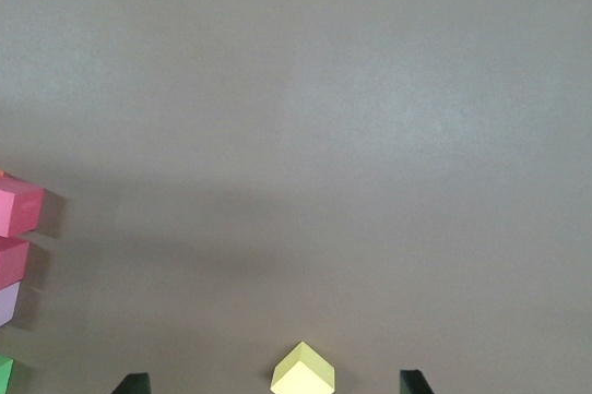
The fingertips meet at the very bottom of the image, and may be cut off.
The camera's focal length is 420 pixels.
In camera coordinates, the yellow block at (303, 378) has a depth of 55.8 centimetres.
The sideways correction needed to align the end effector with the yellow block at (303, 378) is 1.3 centimetres right.
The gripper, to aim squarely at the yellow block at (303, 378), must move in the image down.
